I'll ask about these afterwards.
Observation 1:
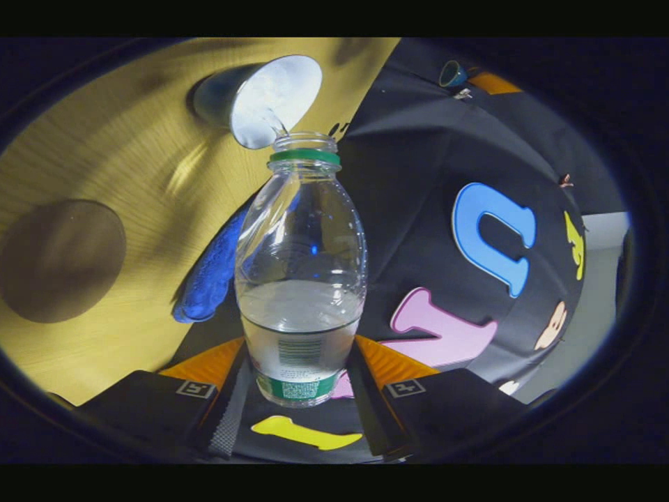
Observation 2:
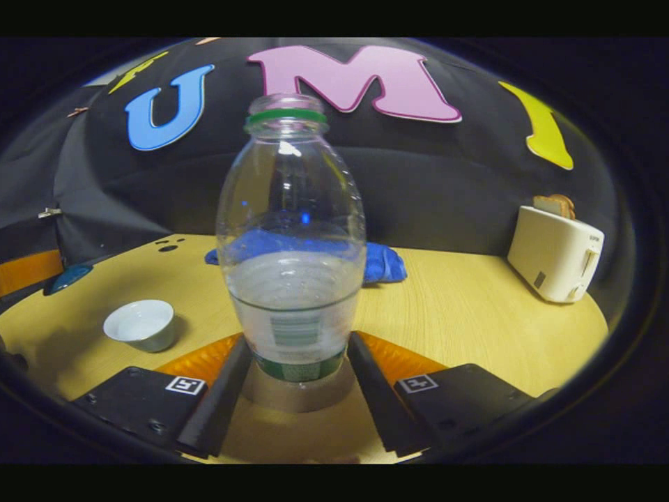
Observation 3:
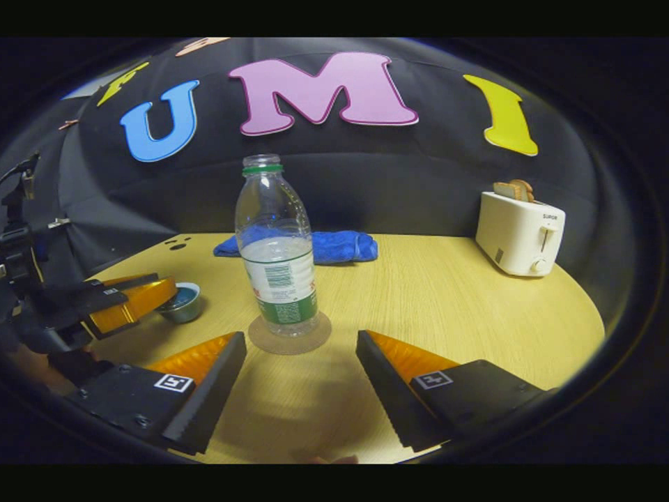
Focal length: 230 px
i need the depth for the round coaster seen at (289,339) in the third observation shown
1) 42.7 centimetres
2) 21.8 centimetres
2)
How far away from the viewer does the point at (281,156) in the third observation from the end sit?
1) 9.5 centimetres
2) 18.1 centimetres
1)
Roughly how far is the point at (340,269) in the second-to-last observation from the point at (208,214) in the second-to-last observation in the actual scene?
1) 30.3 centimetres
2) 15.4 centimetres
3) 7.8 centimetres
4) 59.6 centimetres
4)
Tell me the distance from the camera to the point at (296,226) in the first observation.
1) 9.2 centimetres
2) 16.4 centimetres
1)
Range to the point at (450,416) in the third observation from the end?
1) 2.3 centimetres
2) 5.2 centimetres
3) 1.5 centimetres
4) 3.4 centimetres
2)
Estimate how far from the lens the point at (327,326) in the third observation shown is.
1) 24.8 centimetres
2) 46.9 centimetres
1)
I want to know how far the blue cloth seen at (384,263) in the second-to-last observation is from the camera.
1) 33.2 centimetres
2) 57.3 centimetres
1)
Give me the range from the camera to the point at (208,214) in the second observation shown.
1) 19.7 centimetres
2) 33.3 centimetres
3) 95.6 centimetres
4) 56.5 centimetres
4)
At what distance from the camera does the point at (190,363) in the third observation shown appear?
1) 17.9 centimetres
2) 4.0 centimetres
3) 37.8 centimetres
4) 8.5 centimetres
4)
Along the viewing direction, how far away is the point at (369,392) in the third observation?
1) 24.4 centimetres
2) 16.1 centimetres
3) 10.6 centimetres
2)
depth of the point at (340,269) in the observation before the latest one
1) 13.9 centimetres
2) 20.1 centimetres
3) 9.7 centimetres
3)
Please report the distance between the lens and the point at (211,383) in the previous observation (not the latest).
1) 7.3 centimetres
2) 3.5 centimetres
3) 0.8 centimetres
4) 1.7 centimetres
1)
